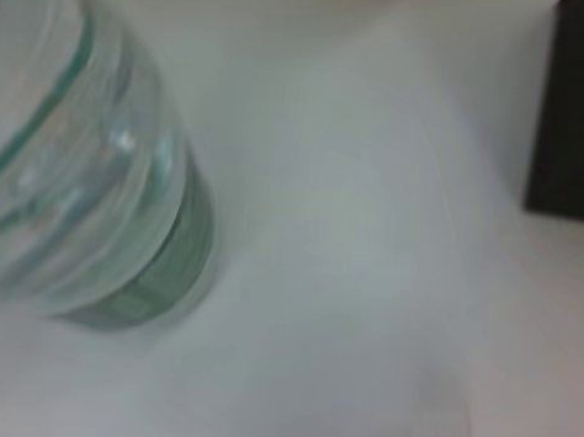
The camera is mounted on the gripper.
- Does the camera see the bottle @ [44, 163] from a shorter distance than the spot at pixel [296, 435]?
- yes
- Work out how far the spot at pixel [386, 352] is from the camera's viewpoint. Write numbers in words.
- twenty-three centimetres
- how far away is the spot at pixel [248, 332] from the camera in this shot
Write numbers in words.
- twenty-three centimetres
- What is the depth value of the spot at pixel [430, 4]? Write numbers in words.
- twenty-five centimetres
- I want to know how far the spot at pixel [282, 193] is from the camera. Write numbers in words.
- twenty-four centimetres
